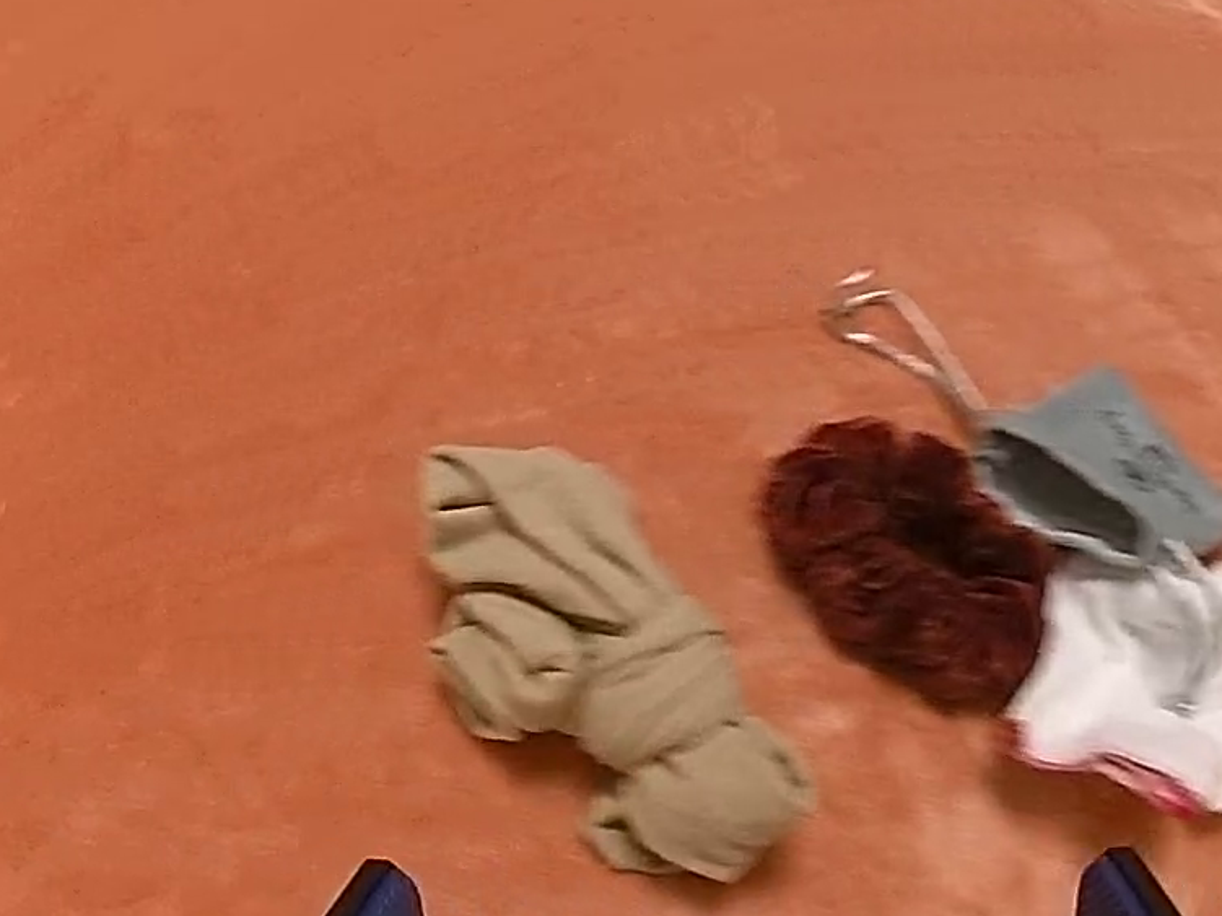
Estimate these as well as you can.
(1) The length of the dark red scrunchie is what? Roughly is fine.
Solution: Probably 0.08m.
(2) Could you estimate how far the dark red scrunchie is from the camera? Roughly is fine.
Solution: I'd estimate 0.25m.
